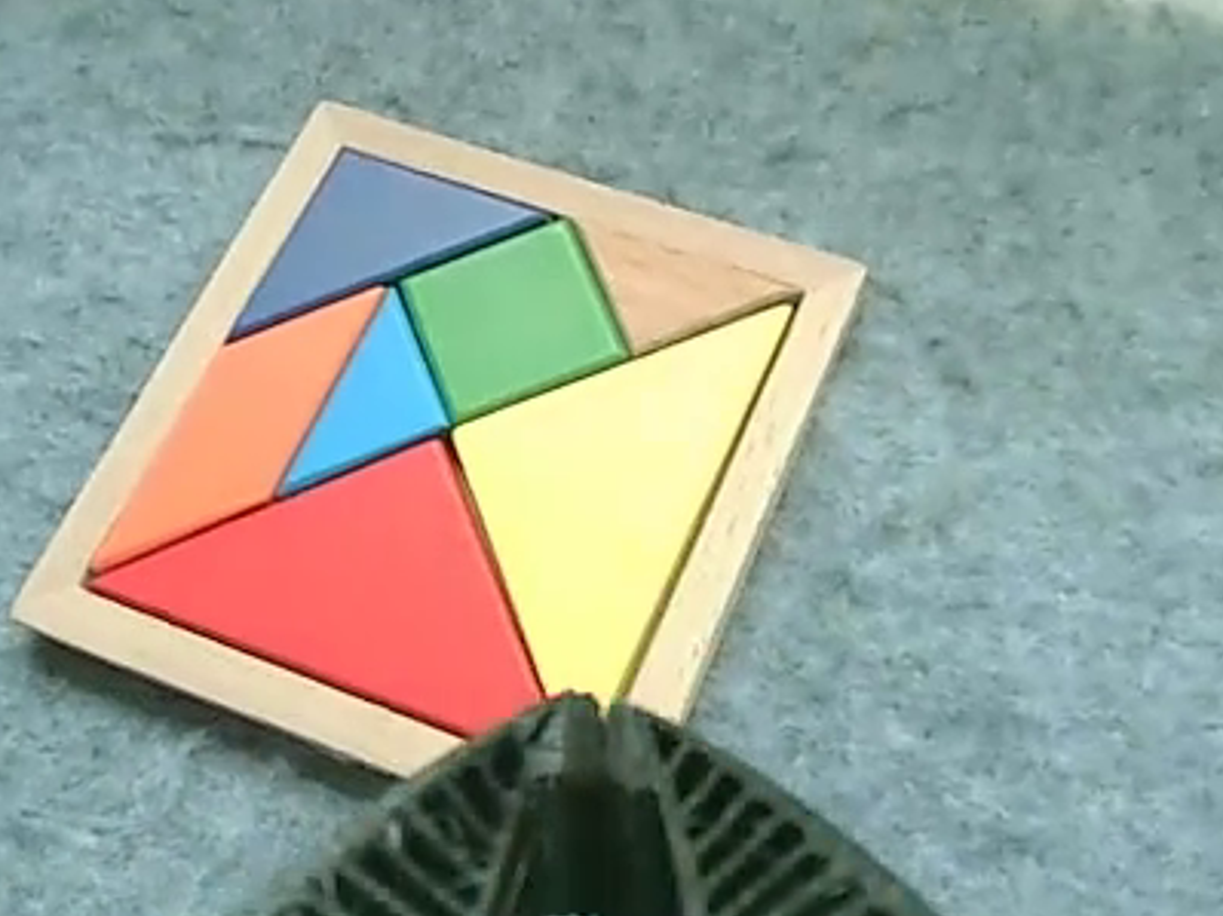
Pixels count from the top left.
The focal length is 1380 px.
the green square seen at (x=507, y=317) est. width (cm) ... 4
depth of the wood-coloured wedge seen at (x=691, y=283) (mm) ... 267
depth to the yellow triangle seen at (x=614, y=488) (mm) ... 250
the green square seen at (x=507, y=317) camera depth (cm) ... 27
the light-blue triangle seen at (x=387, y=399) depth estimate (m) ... 0.26
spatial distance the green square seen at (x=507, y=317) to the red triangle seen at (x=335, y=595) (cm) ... 6
